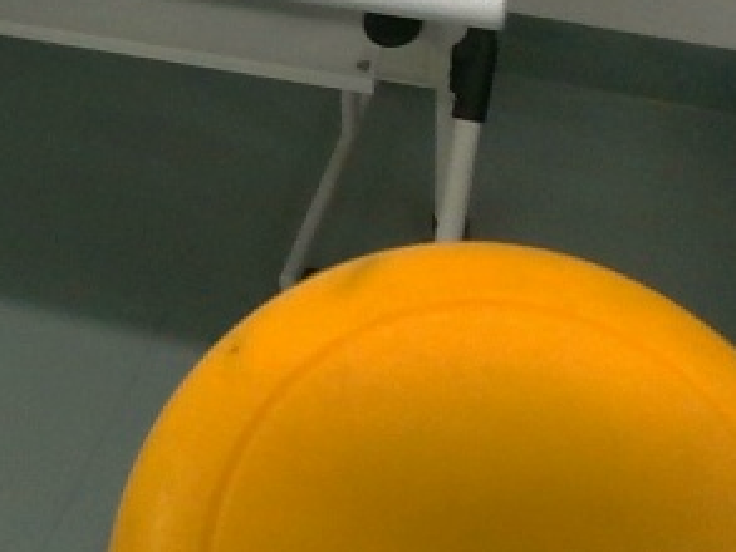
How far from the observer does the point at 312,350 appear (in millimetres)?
78

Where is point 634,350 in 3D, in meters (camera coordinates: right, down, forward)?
(0.020, 0.006, 0.078)

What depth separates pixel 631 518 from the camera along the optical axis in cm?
7.2

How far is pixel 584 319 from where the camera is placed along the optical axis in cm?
7.8

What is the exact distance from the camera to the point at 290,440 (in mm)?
74

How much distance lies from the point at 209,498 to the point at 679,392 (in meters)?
0.035

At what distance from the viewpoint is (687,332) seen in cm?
7.9

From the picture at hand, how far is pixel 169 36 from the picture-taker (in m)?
0.758

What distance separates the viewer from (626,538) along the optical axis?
0.236ft

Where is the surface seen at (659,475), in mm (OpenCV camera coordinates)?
(21, 14, 74)

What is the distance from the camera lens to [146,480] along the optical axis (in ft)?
0.245

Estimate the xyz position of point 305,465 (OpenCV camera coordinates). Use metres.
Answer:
(-0.005, 0.014, 0.073)

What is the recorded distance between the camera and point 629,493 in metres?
0.073
